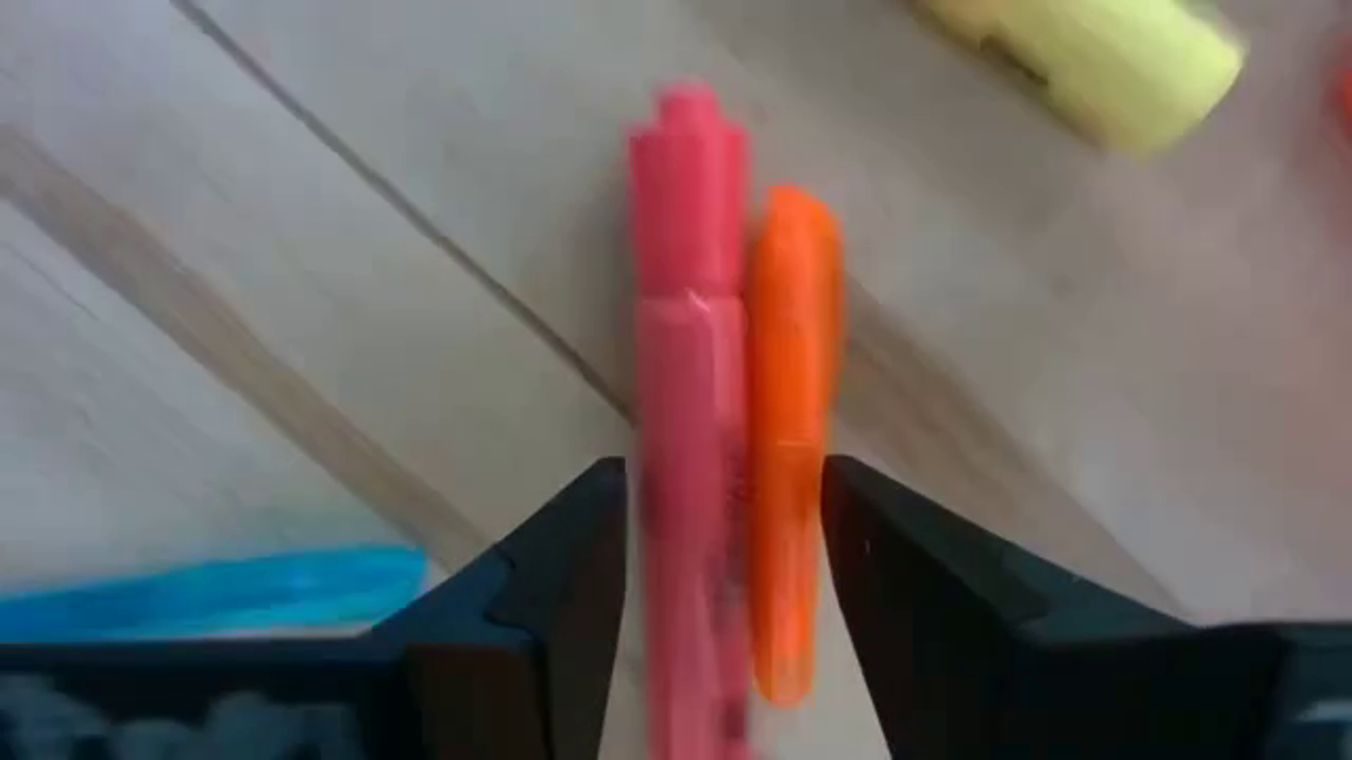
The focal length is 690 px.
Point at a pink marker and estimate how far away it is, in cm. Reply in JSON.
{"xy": [687, 150], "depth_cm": 9.6}
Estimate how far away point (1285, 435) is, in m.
0.115
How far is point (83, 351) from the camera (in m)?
0.116
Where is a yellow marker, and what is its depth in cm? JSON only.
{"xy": [1129, 62], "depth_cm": 9.1}
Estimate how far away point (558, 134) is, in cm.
10.8
